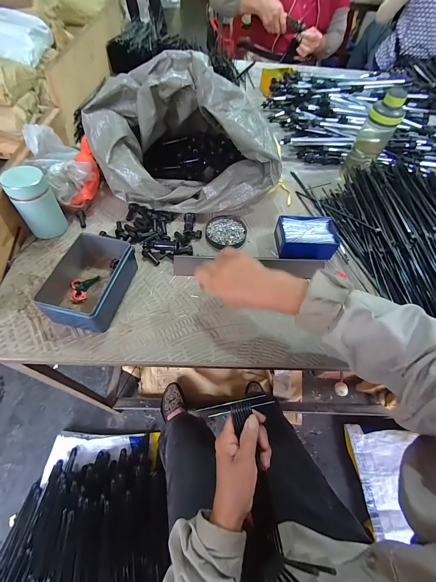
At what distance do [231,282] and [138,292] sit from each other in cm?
19.4

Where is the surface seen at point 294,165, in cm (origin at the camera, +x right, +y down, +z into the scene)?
(21.3, -34.8, 72.3)

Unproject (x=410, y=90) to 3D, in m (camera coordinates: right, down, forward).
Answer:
(0.577, -0.600, 0.781)

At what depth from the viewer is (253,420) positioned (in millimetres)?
349

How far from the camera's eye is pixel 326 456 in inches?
41.32

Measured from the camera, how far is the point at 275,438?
0.536m

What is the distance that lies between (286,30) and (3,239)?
1420 mm

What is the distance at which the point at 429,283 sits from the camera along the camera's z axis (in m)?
0.464

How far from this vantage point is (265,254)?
1.732ft

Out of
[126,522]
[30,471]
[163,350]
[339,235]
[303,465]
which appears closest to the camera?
[163,350]

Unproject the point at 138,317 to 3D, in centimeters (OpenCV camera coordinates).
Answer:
(-13.2, 4.4, 43.5)

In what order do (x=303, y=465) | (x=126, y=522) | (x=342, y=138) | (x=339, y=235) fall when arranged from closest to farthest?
(x=303, y=465), (x=339, y=235), (x=342, y=138), (x=126, y=522)

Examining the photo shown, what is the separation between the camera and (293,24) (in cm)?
112.3

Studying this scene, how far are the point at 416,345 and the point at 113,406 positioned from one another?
982 millimetres

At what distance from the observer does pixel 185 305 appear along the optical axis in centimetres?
45.3

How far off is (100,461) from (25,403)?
17.07 inches

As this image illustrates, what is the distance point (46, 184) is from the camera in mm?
462

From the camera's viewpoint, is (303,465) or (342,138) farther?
(342,138)

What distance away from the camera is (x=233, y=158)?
26.06 inches

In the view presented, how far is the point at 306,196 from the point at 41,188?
56.3cm

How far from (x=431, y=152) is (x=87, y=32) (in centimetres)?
100.2

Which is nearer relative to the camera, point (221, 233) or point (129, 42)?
point (221, 233)

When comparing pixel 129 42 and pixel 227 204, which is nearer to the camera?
pixel 227 204
